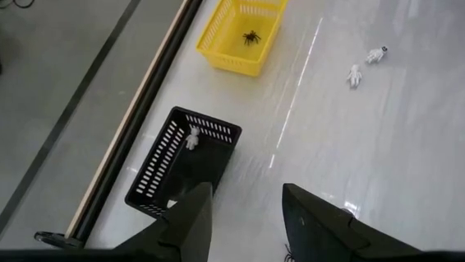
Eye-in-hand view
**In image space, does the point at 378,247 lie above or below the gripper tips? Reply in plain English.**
In the picture, the point at 378,247 is below the gripper tips.

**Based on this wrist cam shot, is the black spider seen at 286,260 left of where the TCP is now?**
No.

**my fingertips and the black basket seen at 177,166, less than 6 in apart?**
No.

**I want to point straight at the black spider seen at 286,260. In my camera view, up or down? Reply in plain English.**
Needs to go down.

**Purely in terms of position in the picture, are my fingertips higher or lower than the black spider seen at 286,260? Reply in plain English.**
In the picture, the fingertips appear higher than the black spider seen at 286,260.

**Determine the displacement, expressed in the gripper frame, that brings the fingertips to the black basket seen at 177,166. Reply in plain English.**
Move the gripper 3.4 in to the left, 4.5 in down and 11.3 in forward.

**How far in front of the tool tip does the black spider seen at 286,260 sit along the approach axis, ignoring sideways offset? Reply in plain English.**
It's 7.1 in.

